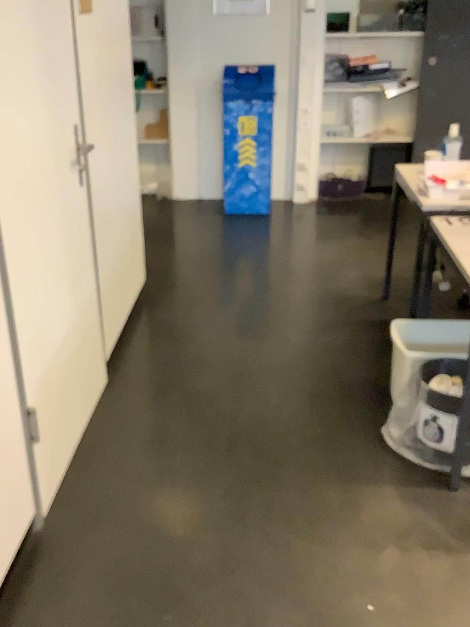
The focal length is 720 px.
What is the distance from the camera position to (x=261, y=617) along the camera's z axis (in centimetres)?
196

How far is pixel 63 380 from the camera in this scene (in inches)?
102

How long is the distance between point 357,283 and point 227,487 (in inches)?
84.7

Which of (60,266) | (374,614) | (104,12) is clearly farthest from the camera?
(104,12)

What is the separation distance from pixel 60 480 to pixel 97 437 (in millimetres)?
304

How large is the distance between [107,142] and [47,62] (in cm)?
97

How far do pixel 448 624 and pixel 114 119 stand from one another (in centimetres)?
259

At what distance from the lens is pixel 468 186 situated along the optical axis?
332cm

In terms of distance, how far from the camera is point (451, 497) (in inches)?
96.4

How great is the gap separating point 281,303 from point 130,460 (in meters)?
1.68

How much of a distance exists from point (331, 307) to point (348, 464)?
1.52 metres

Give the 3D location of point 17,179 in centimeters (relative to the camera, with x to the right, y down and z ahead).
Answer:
(-64, -39, 209)

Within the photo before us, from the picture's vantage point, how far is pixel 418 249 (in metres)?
3.09

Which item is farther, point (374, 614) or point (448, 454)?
point (448, 454)

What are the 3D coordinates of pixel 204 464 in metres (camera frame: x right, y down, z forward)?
(-0.11, 0.55, 2.64)

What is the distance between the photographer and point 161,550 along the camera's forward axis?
221 centimetres

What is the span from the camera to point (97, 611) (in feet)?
6.49

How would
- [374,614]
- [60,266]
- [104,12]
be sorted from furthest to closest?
1. [104,12]
2. [60,266]
3. [374,614]

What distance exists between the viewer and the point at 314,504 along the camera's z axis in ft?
7.94

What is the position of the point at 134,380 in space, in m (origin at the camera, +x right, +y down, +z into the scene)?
(-0.45, 0.30, 3.23)

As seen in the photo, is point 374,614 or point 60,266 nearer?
point 374,614

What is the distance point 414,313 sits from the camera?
3081 mm
